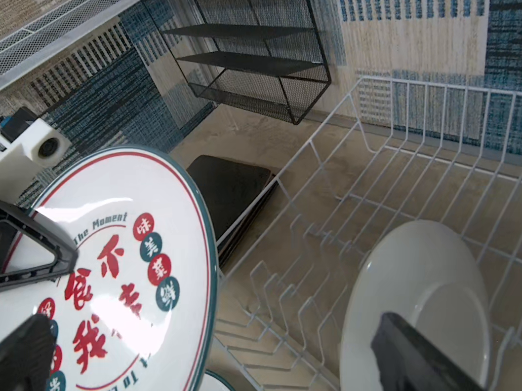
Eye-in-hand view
Query: How far are the fingers' ends from the round white plate at (129,311) (cm)?
Result: roughly 13.6 cm
